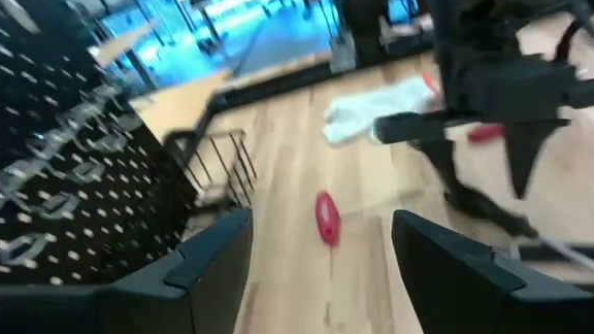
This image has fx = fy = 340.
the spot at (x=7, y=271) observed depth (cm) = 24.1
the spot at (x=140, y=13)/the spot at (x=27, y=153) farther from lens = spot at (x=140, y=13)
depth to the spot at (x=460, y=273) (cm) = 7.0
